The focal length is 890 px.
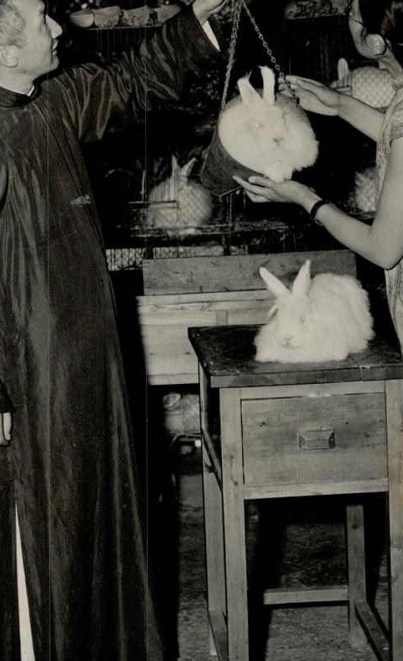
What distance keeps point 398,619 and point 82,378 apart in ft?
3.22

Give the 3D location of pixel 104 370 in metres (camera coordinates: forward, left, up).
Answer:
(2.39, 0.26, -0.10)

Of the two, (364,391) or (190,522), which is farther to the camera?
(190,522)

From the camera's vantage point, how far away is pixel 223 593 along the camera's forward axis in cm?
273

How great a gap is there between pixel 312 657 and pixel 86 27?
293 centimetres

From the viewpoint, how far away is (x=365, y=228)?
7.06ft

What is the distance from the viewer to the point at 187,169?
430 cm

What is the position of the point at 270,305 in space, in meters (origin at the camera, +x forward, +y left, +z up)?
(3.18, -0.25, 0.09)

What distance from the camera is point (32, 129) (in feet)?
7.50

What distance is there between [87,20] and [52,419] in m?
2.47

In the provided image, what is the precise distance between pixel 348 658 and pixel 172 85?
68.3 inches

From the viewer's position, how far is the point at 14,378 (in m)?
2.27

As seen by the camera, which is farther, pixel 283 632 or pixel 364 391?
pixel 283 632

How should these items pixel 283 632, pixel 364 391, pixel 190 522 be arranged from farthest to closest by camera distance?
1. pixel 190 522
2. pixel 283 632
3. pixel 364 391

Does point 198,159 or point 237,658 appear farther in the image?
point 198,159

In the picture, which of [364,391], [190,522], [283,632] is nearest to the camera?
[364,391]

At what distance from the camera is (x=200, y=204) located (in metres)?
4.30

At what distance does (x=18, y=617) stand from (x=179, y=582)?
98 centimetres

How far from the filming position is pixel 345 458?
6.82ft

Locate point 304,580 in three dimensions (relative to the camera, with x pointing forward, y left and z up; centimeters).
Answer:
(324, -37, -90)

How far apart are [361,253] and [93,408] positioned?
2.64ft

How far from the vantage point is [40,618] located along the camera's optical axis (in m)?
2.31

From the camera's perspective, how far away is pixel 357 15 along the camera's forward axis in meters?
2.19
